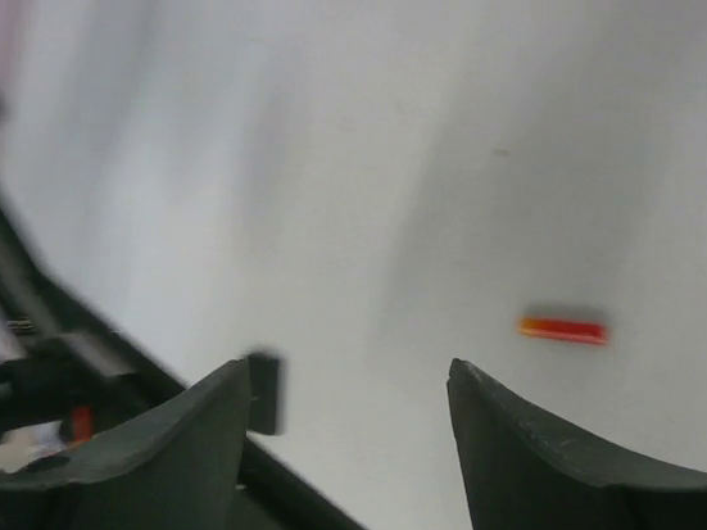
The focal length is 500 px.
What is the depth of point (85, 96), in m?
0.49
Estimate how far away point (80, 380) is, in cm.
47.8
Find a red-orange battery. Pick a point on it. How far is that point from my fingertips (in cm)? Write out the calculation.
Where the fingertips would meet: at (348, 368), depth ≈ 14.9 cm
Red-orange battery: at (581, 333), depth ≈ 24.9 cm
Forward = object depth - fingertip depth = 24.9 - 14.9 = 10.0 cm
Right of the fingertips ≈ 11.6 cm
Down from the fingertips ≈ -0.6 cm
Straight-line distance = √(forward² + right² + down²) = √(10.0² + 11.6² + (-0.6)²) = 15.3 cm
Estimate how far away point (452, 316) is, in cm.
29.4
